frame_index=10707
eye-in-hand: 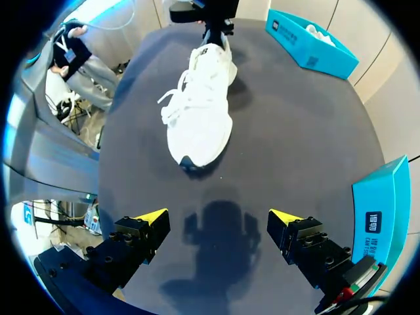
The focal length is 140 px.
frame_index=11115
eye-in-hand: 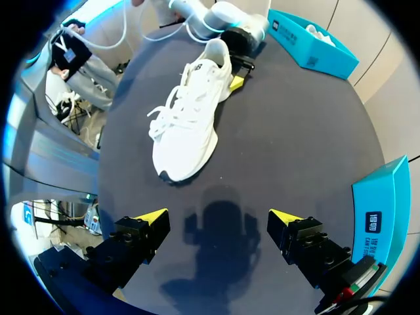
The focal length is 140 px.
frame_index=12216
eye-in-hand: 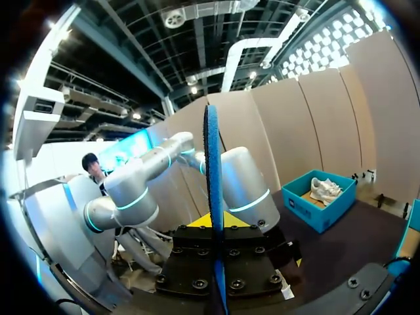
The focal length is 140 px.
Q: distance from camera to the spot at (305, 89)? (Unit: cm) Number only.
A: 156.9
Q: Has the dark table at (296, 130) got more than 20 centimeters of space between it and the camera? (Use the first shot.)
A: yes
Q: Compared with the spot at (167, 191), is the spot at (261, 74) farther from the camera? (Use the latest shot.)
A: yes
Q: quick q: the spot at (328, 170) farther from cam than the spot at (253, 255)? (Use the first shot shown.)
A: yes
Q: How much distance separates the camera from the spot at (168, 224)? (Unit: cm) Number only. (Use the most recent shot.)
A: 214.4
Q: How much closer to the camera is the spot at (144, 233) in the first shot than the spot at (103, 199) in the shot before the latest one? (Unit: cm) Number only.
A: 17.1
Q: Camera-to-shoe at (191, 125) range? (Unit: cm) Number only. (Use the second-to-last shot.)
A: 20.1
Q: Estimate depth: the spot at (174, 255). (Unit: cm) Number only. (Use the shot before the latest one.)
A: 20.8
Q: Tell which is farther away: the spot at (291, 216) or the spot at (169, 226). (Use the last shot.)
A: spot at (169, 226)
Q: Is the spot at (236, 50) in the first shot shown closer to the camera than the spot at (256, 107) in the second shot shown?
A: no
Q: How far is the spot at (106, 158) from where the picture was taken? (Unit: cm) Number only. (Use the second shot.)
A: 26.4
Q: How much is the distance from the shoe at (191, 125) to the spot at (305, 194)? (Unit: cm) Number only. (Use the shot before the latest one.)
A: 24.9
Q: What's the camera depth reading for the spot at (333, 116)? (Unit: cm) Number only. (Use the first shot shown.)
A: 28.1
